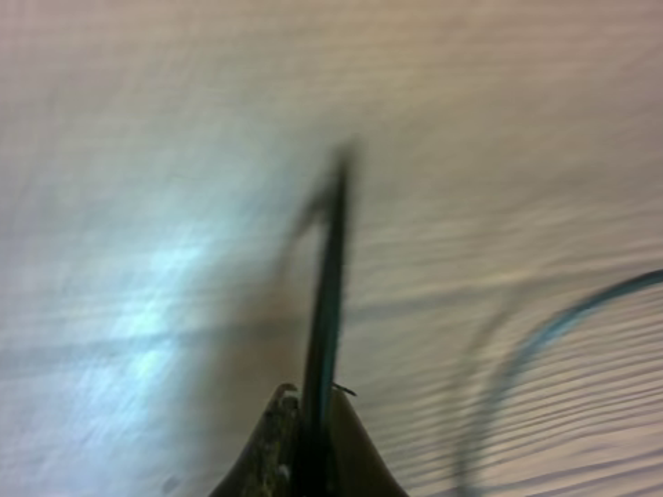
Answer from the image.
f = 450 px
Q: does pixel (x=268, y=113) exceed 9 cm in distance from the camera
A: Yep.
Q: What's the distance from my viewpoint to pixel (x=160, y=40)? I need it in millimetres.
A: 193 mm.
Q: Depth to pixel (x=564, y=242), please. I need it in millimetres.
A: 225 mm.
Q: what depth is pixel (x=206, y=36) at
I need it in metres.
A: 0.197 m.
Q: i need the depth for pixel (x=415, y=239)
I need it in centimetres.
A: 20.8 cm.
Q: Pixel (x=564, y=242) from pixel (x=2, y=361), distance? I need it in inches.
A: 10.0 in.
